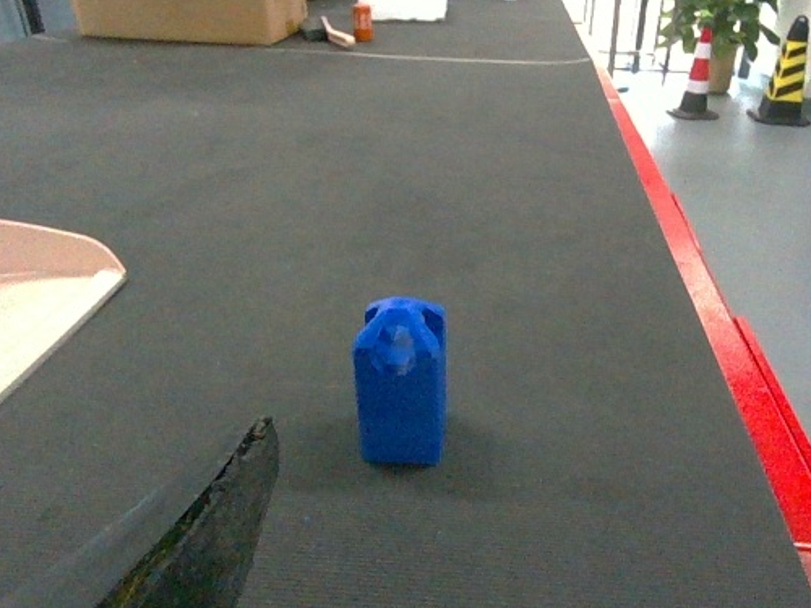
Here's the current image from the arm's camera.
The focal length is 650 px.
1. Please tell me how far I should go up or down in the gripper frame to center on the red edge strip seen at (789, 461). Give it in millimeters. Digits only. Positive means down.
217
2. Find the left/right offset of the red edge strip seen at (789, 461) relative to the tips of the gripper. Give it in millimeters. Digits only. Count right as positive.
165
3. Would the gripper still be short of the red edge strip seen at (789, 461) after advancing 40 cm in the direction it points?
no
